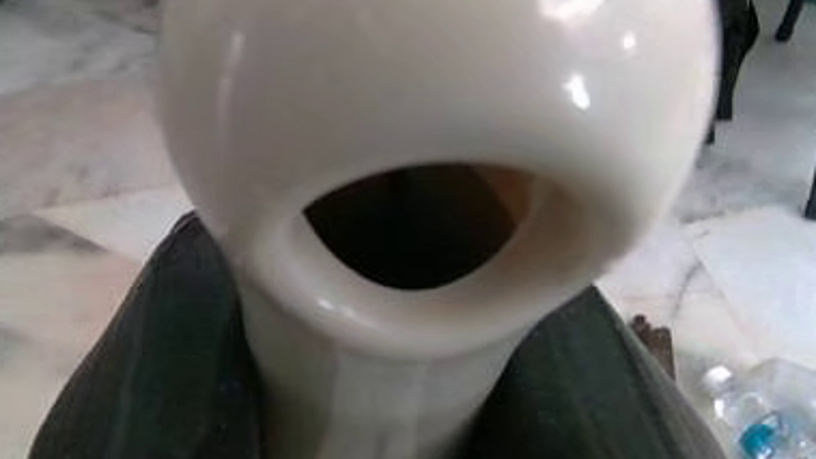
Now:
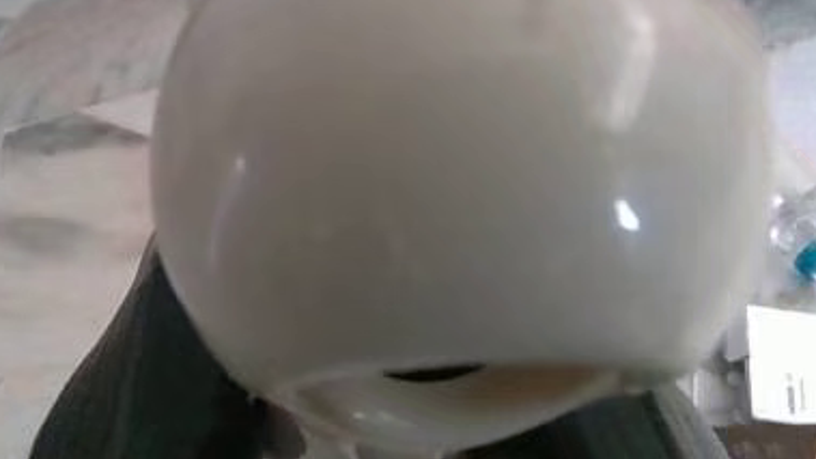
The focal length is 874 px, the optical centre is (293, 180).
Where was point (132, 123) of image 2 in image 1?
[87, 230]
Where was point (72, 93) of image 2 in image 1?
[28, 193]
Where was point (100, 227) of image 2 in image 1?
[41, 336]
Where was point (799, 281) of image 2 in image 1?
out of view
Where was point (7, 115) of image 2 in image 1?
out of view
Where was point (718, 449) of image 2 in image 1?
on the gripper
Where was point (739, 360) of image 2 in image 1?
out of view
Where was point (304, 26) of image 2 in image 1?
moved
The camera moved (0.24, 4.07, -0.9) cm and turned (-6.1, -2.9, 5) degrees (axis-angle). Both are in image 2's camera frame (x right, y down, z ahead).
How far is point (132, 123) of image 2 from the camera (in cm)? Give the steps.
Same point in image 1: (87, 230)
Lens distortion: small
With the camera's turn undone = (87, 230) rotated by (6.1, 2.9, -5) degrees = (134, 153)
Disparity in y = 153 − 123 = 30 px
Pixels from centre = 153 − 180 = -27 px
Depth = (focal length × move down − pixels from centre × move ahead) ÷ disparity = (874 × 4.07 − (-27) × (-0.9)) ÷ 30 = (3557.18 − 24.3) ÷ 30 = 3532.88 ÷ 30 = 117.8 cm
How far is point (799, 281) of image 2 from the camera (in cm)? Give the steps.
Same point in image 1: out of view, so can't triangulate
Depth by eye ≈ 83.4 cm
